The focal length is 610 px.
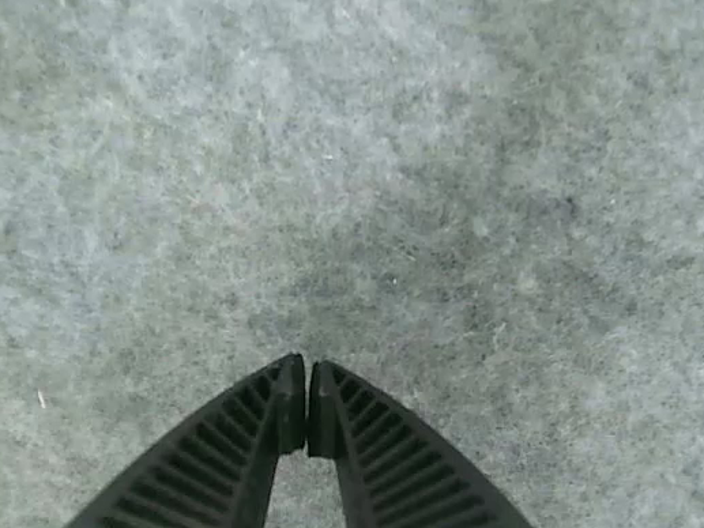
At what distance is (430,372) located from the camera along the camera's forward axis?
0.148 meters

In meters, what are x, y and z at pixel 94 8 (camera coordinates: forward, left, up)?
(0.137, 0.056, 0.056)

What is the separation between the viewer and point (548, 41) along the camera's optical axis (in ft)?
0.485

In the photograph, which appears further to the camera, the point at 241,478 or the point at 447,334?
the point at 447,334

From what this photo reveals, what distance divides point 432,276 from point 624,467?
0.229ft

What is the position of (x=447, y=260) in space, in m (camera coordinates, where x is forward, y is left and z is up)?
(0.147, -0.023, 0.001)

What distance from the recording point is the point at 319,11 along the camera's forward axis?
0.142m

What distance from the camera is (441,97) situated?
14.6 centimetres

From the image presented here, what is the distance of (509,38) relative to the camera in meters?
0.147

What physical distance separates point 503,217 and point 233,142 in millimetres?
66

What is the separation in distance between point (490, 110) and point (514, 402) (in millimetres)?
71

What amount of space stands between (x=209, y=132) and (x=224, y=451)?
0.073 m

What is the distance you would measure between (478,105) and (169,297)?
0.280ft

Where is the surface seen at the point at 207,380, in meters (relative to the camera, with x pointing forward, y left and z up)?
(0.143, 0.034, -0.027)

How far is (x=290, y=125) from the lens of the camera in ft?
0.467

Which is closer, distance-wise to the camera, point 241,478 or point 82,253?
point 241,478

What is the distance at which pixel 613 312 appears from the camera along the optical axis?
153 millimetres

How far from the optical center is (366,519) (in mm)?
86

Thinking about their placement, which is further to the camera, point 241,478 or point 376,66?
point 376,66

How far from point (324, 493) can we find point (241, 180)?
0.077 metres

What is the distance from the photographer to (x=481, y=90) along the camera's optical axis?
0.481 ft
